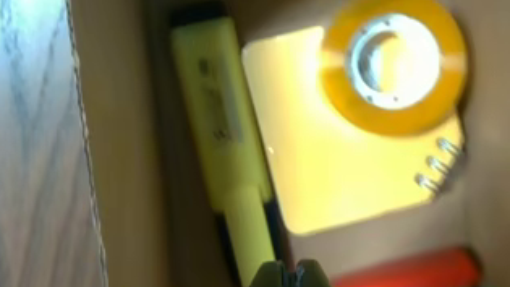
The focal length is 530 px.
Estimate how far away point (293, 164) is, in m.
0.21
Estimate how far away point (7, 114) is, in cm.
21.4
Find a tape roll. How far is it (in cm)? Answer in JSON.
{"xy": [392, 70], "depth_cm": 20.0}
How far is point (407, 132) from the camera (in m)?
0.20
